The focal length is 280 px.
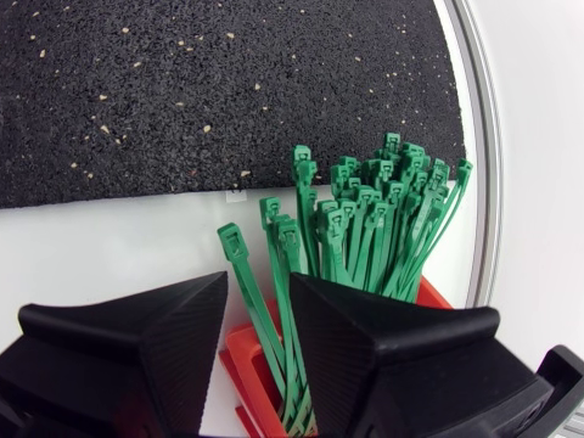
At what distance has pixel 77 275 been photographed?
0.14 metres

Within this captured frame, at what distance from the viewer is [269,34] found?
17.2cm

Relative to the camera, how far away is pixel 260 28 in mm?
168

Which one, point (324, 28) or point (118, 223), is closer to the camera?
point (118, 223)

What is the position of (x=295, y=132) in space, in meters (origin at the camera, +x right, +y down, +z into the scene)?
(0.003, -0.062, 0.191)

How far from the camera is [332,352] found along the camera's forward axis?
6.3 cm

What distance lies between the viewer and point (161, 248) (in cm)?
16.5

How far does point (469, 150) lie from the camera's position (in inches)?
13.91

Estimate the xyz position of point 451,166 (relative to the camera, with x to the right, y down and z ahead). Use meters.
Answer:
(0.202, -0.063, 0.300)

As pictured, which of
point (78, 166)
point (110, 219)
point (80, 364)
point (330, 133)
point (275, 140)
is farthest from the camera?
point (330, 133)

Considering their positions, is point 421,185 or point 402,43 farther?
point 402,43

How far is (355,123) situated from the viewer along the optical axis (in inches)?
8.56

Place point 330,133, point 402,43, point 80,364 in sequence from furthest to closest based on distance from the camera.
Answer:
point 402,43 > point 330,133 > point 80,364

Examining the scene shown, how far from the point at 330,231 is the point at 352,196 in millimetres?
23

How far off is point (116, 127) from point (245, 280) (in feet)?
0.38

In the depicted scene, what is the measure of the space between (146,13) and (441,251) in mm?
398

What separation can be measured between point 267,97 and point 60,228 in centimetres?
16.5

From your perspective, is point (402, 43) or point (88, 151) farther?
point (402, 43)

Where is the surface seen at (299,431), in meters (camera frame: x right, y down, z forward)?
(0.012, 0.181, 0.185)

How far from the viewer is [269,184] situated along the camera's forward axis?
18.6cm

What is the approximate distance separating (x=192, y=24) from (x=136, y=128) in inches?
3.24

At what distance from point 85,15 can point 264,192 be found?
184mm

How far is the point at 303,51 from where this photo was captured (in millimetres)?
187
